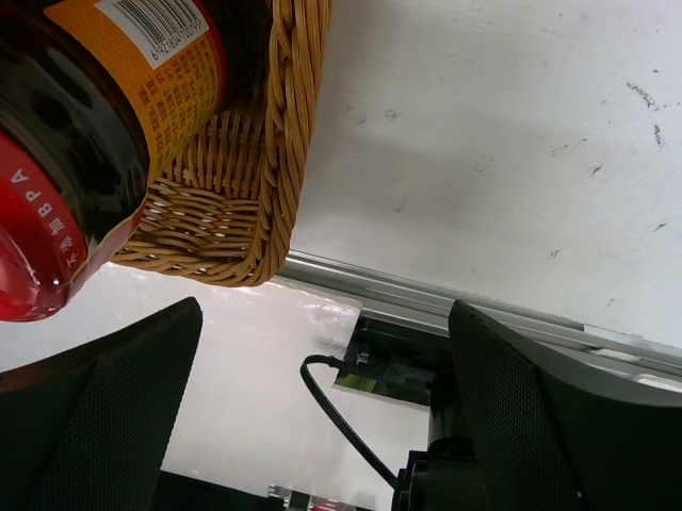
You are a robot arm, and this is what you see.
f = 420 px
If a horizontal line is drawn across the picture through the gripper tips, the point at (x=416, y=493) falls below it.
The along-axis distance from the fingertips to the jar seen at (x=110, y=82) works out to 0.7 centimeters.
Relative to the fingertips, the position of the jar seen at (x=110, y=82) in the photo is higher.
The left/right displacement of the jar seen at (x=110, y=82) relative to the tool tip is 4.5 centimeters left.
